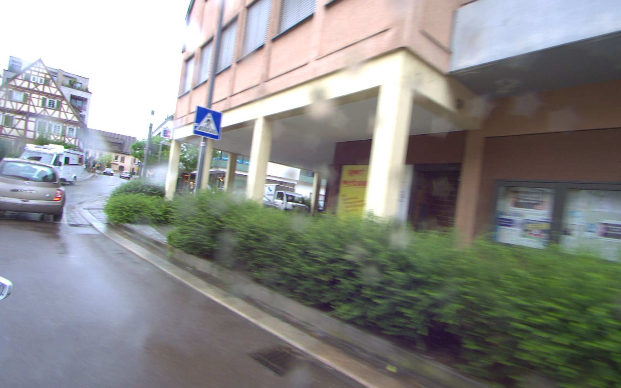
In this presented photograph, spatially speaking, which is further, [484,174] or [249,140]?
[249,140]

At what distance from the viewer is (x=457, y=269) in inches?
122

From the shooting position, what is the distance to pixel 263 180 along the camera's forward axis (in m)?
7.83

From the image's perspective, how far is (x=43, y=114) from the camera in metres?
39.8

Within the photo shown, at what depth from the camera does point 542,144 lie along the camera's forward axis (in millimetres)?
5434

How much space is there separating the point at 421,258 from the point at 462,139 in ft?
14.2

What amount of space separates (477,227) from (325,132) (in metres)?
4.28

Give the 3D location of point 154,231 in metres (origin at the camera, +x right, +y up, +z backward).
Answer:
(-3.97, -0.72, -8.06)

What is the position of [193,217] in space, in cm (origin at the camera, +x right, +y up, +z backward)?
(-215, -26, -580)

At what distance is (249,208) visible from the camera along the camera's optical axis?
5488 mm

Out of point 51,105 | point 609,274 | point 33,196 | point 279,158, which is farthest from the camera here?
point 51,105

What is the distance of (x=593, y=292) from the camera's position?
2339 mm

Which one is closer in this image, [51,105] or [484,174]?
[484,174]

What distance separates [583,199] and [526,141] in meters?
1.27

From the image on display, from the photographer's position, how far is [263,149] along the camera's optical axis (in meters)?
7.78

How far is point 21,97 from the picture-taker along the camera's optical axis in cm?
3897

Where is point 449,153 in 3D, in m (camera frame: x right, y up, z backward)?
(2.87, 1.00, -6.68)

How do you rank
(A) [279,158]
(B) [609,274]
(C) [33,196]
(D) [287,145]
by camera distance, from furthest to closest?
(A) [279,158] > (D) [287,145] > (C) [33,196] > (B) [609,274]

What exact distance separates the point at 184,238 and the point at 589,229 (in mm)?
6685

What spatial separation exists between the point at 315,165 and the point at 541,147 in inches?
438

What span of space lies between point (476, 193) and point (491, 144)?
930mm

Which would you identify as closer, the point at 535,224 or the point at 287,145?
the point at 535,224

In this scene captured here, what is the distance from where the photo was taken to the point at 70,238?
8.11 m
